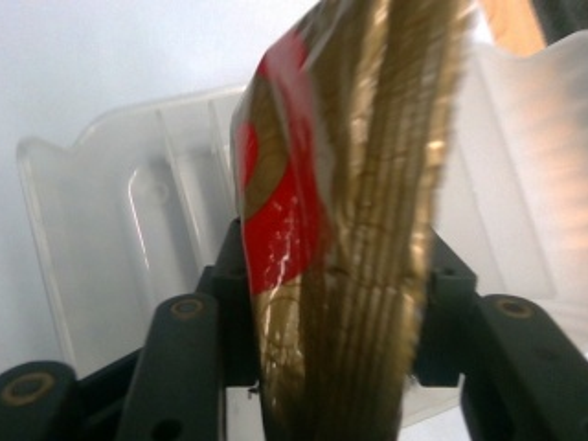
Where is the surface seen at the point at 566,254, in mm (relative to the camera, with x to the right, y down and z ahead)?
(149, 19, 219)

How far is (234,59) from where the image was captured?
23.1 centimetres

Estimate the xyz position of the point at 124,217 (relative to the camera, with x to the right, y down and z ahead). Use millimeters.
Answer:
(-90, -1, 210)

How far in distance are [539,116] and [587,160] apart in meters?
0.031

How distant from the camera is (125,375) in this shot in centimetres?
6.7

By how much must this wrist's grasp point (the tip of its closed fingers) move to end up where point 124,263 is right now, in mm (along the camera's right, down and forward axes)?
(-97, 14, 95)

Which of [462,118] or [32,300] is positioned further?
[462,118]

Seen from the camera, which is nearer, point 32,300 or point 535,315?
point 535,315

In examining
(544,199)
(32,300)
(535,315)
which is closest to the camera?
(535,315)

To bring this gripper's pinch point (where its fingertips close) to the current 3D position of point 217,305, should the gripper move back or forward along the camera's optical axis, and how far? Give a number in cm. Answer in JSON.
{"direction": "back", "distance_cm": 3.7}

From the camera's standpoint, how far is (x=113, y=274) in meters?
0.206

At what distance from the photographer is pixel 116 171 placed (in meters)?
0.211

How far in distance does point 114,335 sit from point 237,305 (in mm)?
154

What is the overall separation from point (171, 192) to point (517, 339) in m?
0.185

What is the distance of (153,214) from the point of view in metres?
0.213

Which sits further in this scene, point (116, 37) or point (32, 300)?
point (116, 37)

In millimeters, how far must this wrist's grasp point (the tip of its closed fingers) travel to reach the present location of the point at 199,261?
118

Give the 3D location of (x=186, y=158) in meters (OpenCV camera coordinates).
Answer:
(-0.059, -0.034, 0.219)

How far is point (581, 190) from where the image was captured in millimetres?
203

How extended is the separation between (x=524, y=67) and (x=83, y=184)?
234 millimetres

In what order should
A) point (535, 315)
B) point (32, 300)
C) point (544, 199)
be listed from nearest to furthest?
1. point (535, 315)
2. point (32, 300)
3. point (544, 199)

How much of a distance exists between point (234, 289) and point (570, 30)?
1.343 meters

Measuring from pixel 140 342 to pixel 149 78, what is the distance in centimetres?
14.4

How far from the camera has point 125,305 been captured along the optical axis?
205 millimetres

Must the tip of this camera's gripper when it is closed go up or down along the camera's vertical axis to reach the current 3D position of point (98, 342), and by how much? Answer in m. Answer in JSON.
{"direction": "down", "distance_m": 0.054}

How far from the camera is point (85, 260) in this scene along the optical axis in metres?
0.204

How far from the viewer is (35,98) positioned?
0.683 feet
